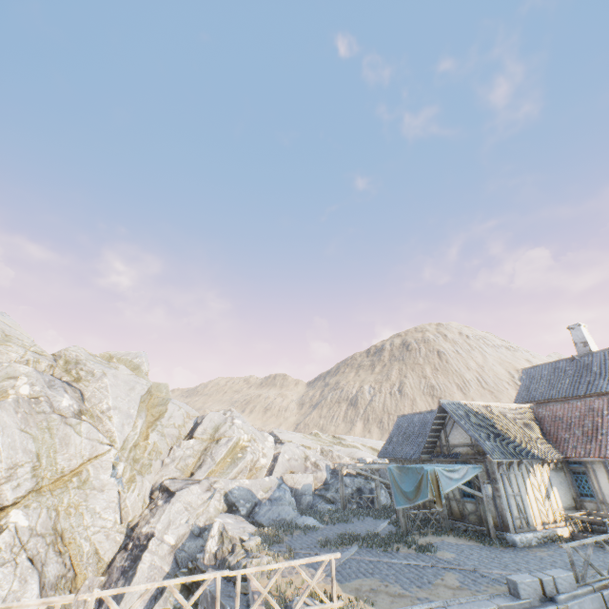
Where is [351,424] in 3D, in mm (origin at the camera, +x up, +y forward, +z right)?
(-31477, 79625, 12317)

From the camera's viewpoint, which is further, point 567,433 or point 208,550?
point 567,433

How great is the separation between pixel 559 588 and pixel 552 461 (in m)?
9.40

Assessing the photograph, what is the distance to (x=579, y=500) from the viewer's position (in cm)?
1562

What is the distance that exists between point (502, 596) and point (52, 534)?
64.6 ft

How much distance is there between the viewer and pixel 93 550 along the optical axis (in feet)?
52.7

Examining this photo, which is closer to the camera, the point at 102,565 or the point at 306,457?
the point at 102,565

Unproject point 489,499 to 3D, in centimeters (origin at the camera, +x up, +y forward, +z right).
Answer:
(-947, 1482, 901)

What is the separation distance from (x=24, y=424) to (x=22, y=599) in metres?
7.87

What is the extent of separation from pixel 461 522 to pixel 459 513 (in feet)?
1.45

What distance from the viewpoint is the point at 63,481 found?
666 inches

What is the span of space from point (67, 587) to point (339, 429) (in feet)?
231

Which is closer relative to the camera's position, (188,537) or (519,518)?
(519,518)

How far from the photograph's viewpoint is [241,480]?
828 inches

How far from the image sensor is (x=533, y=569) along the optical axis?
10.8 meters

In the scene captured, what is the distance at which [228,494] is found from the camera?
64.6 feet

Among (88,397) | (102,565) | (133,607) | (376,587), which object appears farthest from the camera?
(88,397)

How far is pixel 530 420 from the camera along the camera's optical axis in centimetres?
1897

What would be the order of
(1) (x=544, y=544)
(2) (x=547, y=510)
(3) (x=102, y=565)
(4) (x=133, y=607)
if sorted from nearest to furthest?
(4) (x=133, y=607)
(1) (x=544, y=544)
(2) (x=547, y=510)
(3) (x=102, y=565)

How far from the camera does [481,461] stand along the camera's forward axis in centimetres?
1546

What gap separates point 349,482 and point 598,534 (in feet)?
48.9

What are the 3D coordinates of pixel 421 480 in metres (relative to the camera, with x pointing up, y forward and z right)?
(-8.21, 14.23, 5.45)

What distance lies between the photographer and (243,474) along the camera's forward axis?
73.3 ft
